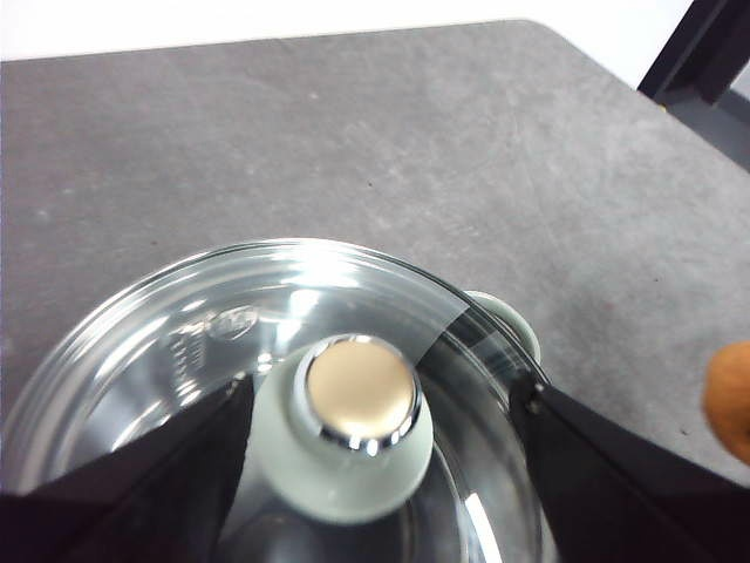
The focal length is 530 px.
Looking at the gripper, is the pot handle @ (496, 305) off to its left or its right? right
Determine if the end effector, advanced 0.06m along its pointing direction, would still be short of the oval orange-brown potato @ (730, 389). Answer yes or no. yes
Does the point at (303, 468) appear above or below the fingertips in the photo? below
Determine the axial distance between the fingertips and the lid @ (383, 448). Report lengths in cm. ~3.1cm
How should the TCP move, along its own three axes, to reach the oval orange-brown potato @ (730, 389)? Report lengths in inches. right: 6.0in, down: 2.1in, forward: 3.5in
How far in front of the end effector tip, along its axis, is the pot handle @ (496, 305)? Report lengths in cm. ~18.5cm
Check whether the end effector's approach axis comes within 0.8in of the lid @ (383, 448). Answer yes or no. no
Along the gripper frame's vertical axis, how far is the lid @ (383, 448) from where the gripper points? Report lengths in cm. down: 4.2cm
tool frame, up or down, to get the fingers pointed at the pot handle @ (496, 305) down
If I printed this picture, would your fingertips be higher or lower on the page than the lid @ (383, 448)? higher
